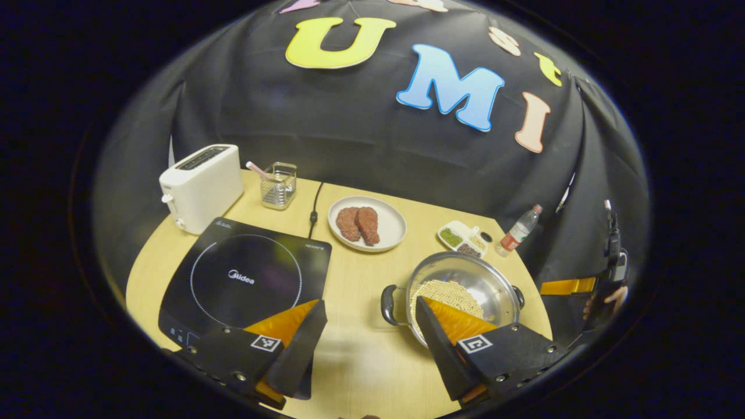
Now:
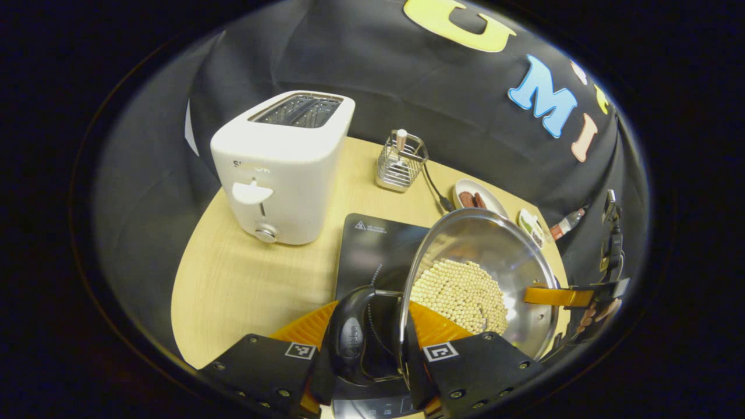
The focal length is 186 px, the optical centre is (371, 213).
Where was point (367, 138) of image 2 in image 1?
hidden
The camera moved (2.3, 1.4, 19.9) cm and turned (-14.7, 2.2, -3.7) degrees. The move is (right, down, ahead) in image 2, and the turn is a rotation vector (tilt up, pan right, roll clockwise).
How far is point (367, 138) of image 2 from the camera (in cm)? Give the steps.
Same point in image 1: hidden, so can't triangulate
Depth ≈ 47.6 cm
